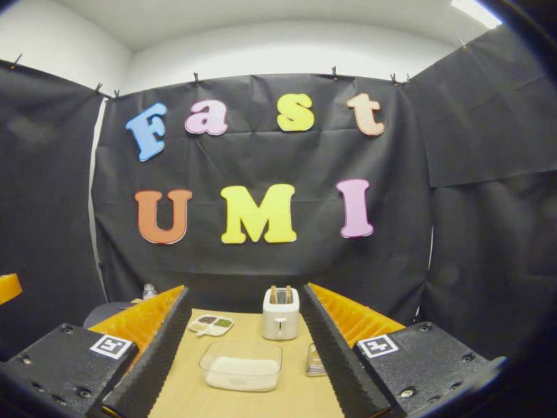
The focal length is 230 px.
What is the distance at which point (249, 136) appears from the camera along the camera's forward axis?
1.09 metres

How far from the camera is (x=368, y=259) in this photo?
41.26 inches

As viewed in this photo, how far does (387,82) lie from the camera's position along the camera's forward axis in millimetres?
1177

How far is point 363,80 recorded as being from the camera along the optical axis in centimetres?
117.9

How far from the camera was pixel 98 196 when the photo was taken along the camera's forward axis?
94.6 cm

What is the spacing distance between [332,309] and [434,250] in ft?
4.04

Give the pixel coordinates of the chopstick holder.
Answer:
[315, 361]

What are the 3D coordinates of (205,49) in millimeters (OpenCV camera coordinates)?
(-593, -1644, 1500)

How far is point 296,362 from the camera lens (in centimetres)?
55.6

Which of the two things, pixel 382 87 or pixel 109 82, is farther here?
pixel 109 82

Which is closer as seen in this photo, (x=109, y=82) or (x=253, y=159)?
(x=253, y=159)

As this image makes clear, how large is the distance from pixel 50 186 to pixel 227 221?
1.01 meters

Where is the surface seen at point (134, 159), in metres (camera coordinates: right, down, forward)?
(-0.770, -0.306, 1.023)

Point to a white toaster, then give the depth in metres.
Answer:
(279,312), 0.685 metres

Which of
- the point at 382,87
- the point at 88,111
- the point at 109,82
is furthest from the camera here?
the point at 109,82

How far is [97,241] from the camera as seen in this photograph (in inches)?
36.70

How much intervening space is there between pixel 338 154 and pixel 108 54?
2.27 meters

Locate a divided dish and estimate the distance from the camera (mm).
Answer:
(211,324), 778 mm

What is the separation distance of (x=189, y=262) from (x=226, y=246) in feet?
0.68

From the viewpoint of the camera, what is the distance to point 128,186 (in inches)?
39.77
